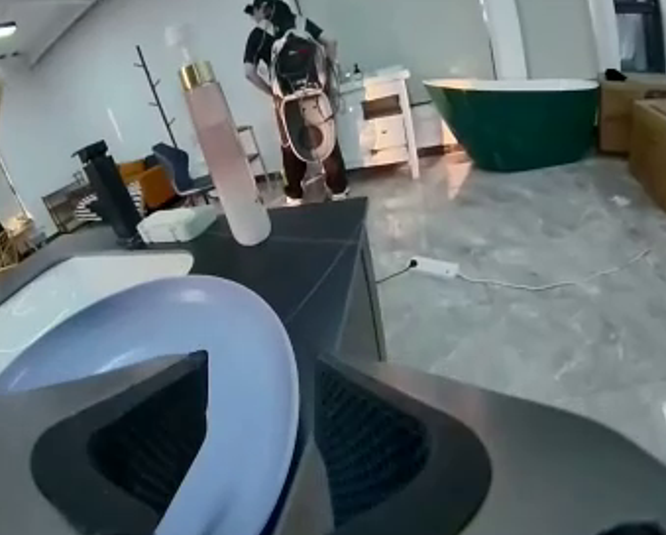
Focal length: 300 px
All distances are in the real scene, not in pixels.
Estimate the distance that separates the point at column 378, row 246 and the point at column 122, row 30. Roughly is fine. 3.6 m.
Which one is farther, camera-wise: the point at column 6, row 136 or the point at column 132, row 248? The point at column 6, row 136.
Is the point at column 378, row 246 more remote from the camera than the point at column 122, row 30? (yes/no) No.
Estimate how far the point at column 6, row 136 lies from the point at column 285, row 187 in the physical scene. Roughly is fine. 4.4 m.
